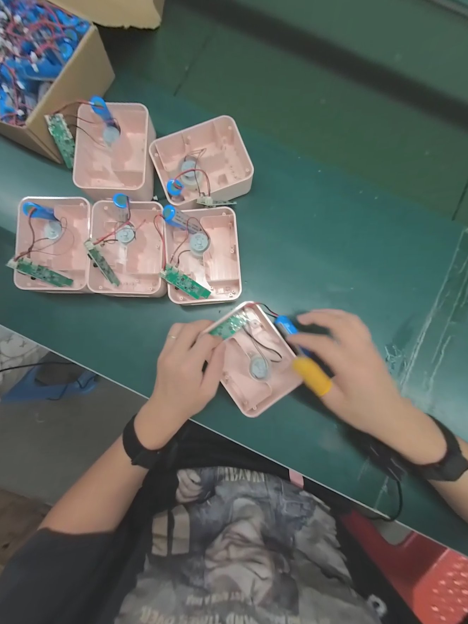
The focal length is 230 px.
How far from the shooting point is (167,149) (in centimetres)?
33.6

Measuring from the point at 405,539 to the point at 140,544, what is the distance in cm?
72.3

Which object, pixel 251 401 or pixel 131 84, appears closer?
pixel 251 401

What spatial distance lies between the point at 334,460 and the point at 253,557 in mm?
154

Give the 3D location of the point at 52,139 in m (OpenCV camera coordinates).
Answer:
(-0.252, -0.240, 0.325)

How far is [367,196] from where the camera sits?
1.205 ft

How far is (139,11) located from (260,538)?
82.9 cm

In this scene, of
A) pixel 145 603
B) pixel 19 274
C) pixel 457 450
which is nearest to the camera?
pixel 145 603

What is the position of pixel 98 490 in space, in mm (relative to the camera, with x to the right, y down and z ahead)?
(-177, 233, 305)

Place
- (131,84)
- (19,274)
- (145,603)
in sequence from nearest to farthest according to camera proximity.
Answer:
(145,603) < (19,274) < (131,84)

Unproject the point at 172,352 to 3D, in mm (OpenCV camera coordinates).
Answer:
(-77, 50, 290)

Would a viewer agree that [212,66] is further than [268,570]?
Yes

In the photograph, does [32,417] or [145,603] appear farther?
[32,417]

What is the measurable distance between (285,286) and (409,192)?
24.9 centimetres

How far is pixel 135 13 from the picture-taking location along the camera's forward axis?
0.391 meters

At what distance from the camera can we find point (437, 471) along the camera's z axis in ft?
0.792

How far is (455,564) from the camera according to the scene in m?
0.553

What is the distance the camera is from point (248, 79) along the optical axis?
40.6 centimetres

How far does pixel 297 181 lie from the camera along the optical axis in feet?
1.212

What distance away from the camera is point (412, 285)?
1.166 feet

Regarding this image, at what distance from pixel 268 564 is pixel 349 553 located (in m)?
0.117

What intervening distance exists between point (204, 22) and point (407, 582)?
124.2 centimetres

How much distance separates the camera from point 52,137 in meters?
0.321
